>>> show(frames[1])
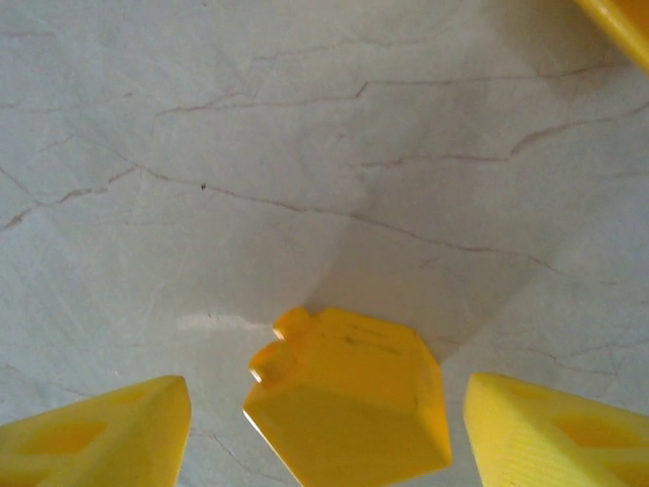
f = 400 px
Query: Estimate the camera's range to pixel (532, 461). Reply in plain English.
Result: Roughly 0.07 m from the viewpoint.
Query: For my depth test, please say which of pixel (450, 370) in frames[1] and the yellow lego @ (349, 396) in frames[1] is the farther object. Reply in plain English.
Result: My answer is pixel (450, 370) in frames[1].
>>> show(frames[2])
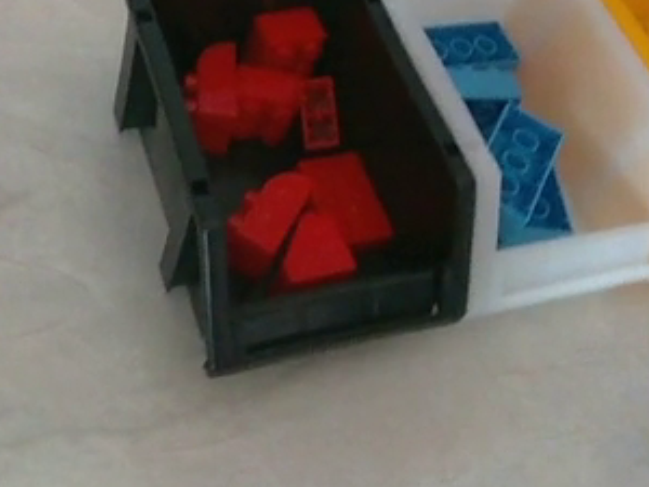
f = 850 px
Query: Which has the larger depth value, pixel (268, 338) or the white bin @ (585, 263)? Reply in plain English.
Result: The white bin @ (585, 263) lies farther out.
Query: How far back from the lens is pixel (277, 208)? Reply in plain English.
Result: It's 0.38 m away.
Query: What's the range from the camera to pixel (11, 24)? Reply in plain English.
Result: Estimated at 0.43 m.
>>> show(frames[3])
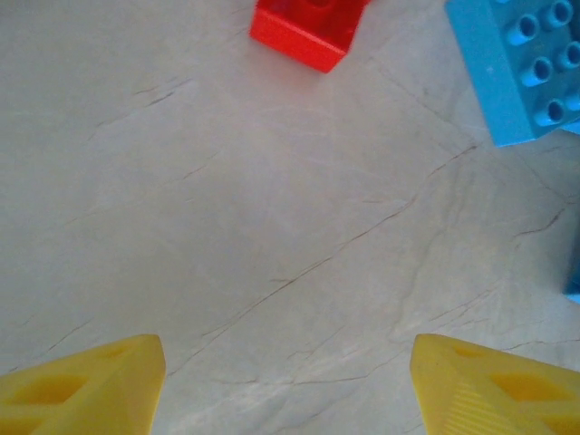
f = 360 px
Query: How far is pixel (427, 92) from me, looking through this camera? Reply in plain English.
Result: It's about 0.14 m away.
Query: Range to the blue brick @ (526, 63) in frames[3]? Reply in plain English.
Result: Approximately 0.13 m.
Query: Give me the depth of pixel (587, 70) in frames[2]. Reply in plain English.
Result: It's 0.45 m away.
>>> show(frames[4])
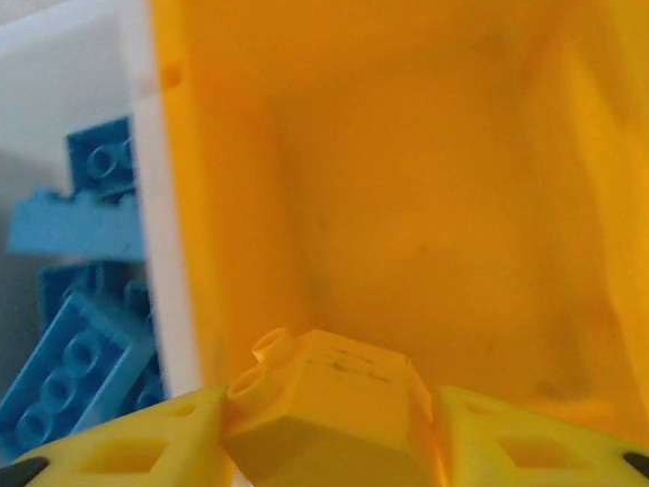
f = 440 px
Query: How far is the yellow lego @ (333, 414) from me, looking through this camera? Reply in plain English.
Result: Roughly 0.08 m from the viewpoint.
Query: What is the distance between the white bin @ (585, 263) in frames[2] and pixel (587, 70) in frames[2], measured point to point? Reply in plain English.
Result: roughly 0.11 m
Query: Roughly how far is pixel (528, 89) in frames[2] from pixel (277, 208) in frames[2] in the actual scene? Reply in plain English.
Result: Roughly 0.19 m in a straight line.
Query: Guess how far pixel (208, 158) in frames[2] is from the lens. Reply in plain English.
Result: Pixel (208, 158) in frames[2] sits about 0.42 m away.
